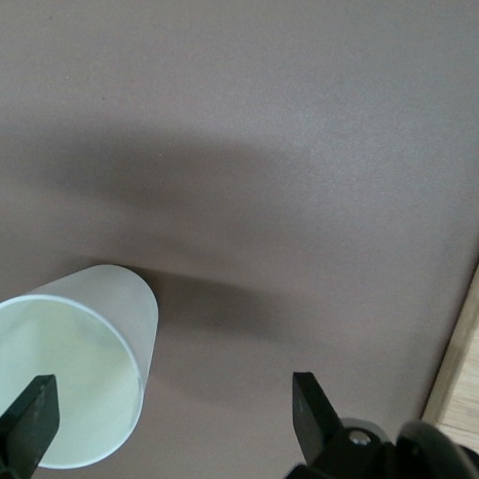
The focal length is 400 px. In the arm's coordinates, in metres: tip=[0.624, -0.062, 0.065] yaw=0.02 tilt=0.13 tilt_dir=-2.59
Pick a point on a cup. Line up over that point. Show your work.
Cup: pixel (82, 329)
Spot straight below the gripper: (193, 316)
Gap right in the image ≈ -0.066 m
Gap up in the image ≈ -0.010 m
Image right, in the arm's axes = (cos(yaw), sin(yaw)) = (cos(0.02), sin(0.02)) = (1.000, 0.020)
Image up, in the arm's axes = (-sin(yaw), cos(yaw)) = (-0.020, 1.000)
Move = gap right × image right + gap up × image up = -0.066 × (1.000, 0.020) + (-0.010) × (-0.020, 1.000) = (-0.066, -0.011) m
Target = tip + move = (0.624, -0.062) + (-0.066, -0.011) = (0.558, -0.073) m
Distance to move = √((-0.066)² + (-0.011)²) = 0.067 m
Lined up before moving (within 0.02 m)? 0.067 ≥ 0.02, so no
